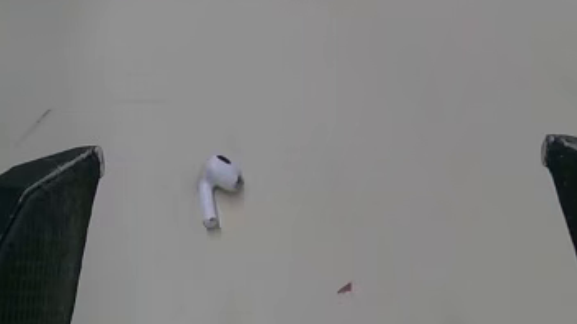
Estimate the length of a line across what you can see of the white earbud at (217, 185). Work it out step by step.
Actual size ≈ 2.4 cm
Opposite edges: (201, 213), (231, 162)
Size in pixels = sqrt((231 - 201)^2 + (213 - 162)^2) = 59 px
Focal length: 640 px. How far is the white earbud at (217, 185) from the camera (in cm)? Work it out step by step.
Depth = focal length * actual size / size in pixels = 640 * 2.4 / 59 = 26.0 cm
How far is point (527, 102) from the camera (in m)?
0.30
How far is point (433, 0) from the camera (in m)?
0.34
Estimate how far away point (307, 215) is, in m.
0.26
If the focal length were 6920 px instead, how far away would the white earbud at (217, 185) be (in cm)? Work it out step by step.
Depth = focal length * actual size / size in pixels = 6920 * 2.4 / 59 = 281.5 cm
